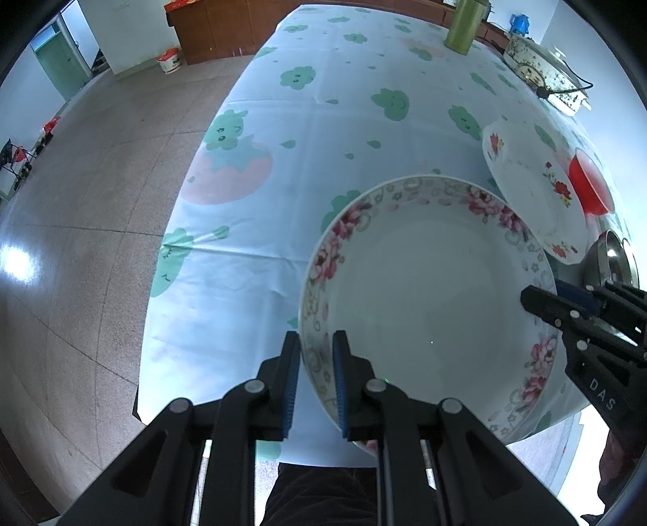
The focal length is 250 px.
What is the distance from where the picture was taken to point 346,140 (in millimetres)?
201

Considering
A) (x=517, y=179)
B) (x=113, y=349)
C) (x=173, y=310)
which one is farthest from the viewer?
(x=113, y=349)

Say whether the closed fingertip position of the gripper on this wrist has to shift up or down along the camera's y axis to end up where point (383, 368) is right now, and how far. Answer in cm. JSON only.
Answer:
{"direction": "down", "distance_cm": 2.1}

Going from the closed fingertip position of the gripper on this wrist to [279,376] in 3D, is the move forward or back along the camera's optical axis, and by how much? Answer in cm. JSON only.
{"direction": "back", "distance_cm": 4.6}

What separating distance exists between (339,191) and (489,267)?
0.129 metres

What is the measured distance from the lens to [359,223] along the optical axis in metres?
0.141

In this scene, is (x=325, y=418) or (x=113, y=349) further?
(x=113, y=349)

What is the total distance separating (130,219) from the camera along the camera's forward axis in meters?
1.111

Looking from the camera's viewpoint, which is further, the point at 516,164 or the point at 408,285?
the point at 516,164

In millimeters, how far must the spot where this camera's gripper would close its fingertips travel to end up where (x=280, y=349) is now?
36

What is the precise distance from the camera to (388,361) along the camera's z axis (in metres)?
0.141

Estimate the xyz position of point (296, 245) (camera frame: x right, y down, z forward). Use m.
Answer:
(-0.014, -0.022, 0.173)

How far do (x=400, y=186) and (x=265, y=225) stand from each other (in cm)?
9.9

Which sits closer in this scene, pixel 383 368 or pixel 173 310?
pixel 383 368

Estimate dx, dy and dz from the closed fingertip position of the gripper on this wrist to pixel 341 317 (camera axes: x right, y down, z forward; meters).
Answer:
(0.014, -0.011, 0.011)

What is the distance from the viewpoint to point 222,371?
0.150m

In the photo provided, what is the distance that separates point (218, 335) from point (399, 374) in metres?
0.121

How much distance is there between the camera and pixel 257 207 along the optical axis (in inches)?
7.15

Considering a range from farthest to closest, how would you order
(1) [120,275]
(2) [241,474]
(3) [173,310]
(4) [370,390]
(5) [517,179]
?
(1) [120,275]
(5) [517,179]
(3) [173,310]
(4) [370,390]
(2) [241,474]

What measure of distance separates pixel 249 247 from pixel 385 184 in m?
0.102

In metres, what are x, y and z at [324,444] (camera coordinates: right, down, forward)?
(0.005, 0.110, 0.137)

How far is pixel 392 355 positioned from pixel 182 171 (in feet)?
4.855

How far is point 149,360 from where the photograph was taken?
150 mm

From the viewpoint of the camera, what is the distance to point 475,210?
0.466 feet

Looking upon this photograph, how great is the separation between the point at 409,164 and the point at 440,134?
0.073 m

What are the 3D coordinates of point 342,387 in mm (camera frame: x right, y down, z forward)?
(9, 39, 82)

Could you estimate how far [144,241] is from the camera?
1.073 m
